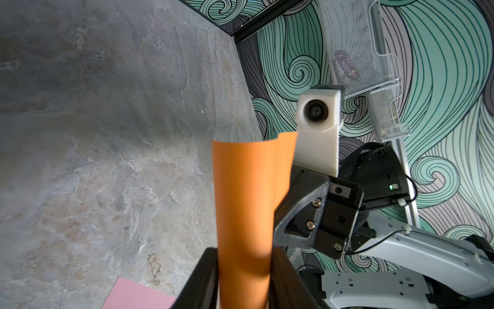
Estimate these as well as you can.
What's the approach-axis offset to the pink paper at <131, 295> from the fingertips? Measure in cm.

5.5 cm

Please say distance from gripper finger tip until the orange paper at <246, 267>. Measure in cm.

2.2 cm

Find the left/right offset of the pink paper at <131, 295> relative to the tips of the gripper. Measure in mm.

left by 137 mm

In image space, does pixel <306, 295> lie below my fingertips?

yes

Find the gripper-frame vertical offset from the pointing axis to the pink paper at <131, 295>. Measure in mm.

down by 147 mm

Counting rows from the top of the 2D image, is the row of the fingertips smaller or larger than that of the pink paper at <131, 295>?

smaller

